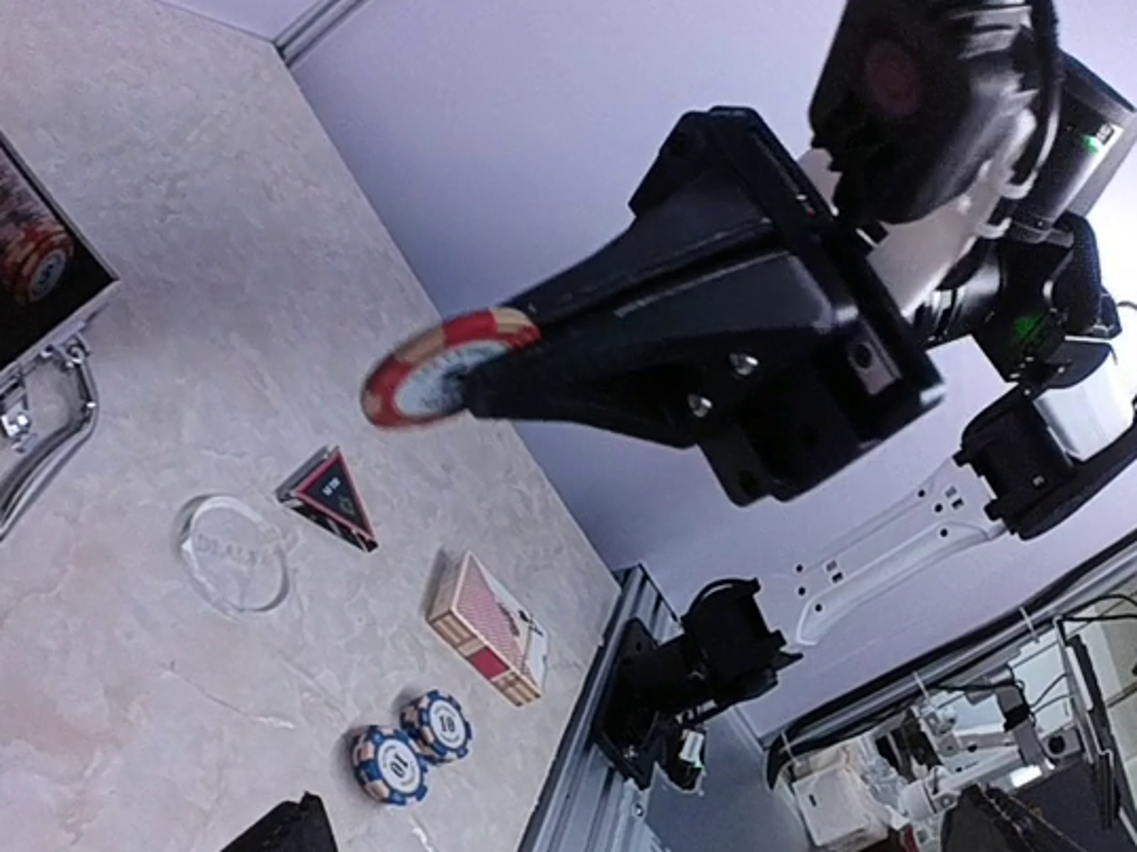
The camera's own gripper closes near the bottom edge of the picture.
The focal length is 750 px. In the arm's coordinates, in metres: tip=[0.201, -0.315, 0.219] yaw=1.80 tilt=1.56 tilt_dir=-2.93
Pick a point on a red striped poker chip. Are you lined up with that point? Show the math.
Red striped poker chip: pixel (413, 390)
Spot straight below the gripper: below the picture
Gap right in the picture ~ -0.056 m
Gap up in the picture ~ 0.071 m
Picture right, in the arm's axes = (cos(yaw), sin(yaw)) = (cos(1.80), sin(1.80)) = (-0.227, 0.974)
Picture up, in the arm's axes = (-sin(yaw), cos(yaw)) = (-0.974, -0.227)
Move = gap right * picture right + gap up * picture up = -0.056 * (-0.227, 0.974) + 0.071 * (-0.974, -0.227) = (-0.056, -0.071) m
Goal = tip + move = (0.201, -0.315) + (-0.056, -0.071) = (0.145, -0.386) m
Distance to move = sqrt((-0.056)**2 + (-0.071)**2) = 0.090 m
Lined up (within 0.02 m)? 0.090 >= 0.02, so no
